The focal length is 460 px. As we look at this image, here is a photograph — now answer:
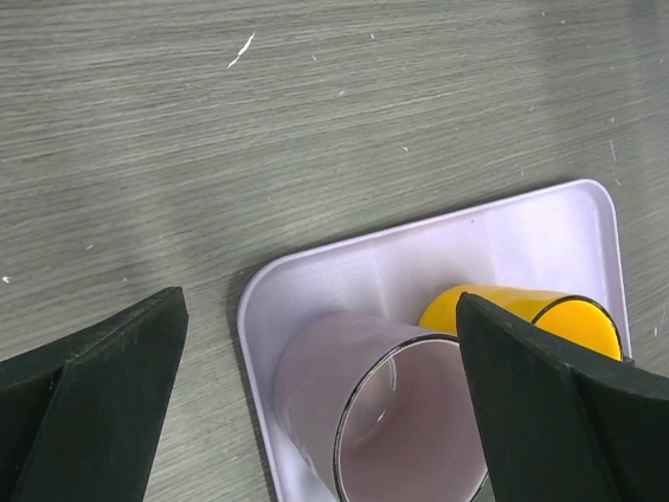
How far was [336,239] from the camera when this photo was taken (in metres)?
0.274

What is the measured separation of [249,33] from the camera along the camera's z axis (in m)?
0.245

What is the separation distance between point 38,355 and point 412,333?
0.145 m

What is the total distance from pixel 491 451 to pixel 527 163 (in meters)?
0.269

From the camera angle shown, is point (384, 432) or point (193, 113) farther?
point (384, 432)

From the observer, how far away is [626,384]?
0.250 ft

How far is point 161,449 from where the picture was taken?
0.768 ft

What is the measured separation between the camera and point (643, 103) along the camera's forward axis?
1.305 feet

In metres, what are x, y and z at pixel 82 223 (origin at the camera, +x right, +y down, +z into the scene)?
(-0.118, -0.013, 0.214)

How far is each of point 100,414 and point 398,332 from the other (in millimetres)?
135

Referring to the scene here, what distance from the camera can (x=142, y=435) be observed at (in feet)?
0.372

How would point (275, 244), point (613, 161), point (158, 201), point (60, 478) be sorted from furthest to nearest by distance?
1. point (613, 161)
2. point (275, 244)
3. point (158, 201)
4. point (60, 478)

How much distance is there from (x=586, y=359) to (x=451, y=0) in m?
0.284

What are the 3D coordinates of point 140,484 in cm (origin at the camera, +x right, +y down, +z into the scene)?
(-4.8, 5.8, 11.3)

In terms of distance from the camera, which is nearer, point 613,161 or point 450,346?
point 450,346

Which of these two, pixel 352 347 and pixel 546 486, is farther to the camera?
pixel 352 347

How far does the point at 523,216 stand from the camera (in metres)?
0.337

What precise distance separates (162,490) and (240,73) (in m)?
0.221

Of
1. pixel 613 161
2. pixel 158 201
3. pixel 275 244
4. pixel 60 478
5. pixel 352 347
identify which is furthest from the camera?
pixel 613 161

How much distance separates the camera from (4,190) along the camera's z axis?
0.200 m

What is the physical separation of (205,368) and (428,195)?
172mm

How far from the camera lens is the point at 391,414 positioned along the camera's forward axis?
275mm

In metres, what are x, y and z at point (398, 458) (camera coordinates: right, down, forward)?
(0.034, 0.110, 0.246)
